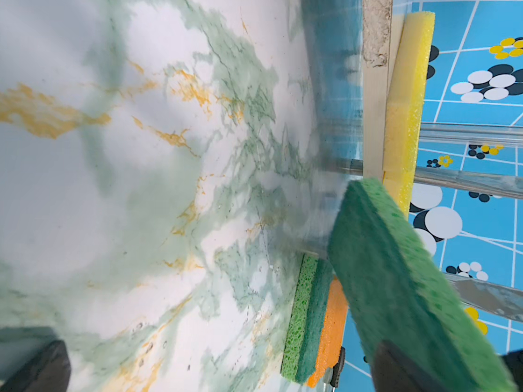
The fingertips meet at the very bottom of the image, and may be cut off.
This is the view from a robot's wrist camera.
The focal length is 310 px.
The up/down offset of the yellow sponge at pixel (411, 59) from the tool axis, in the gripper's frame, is 55 mm up.
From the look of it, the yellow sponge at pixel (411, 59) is 238 mm from the camera.
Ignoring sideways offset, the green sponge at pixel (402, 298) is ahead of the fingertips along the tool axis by 67 mm.
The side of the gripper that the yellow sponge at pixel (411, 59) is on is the right.
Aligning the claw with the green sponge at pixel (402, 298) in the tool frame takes 106 mm right and 50 mm down.
